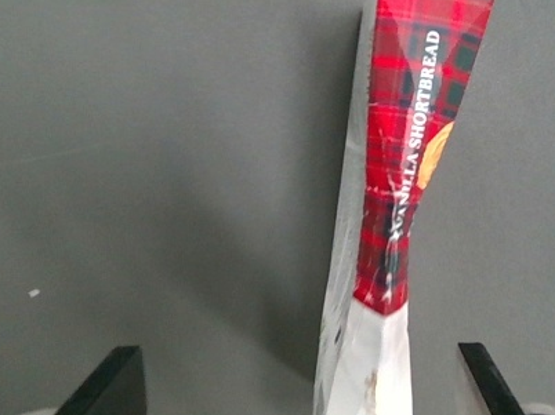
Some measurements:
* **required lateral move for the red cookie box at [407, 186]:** Right.
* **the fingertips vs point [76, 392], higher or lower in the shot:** Higher.
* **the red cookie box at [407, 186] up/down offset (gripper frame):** 4.6 centimeters up.
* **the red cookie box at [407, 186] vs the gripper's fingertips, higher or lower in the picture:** Higher.
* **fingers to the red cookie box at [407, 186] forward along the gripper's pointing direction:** 2.3 centimeters.
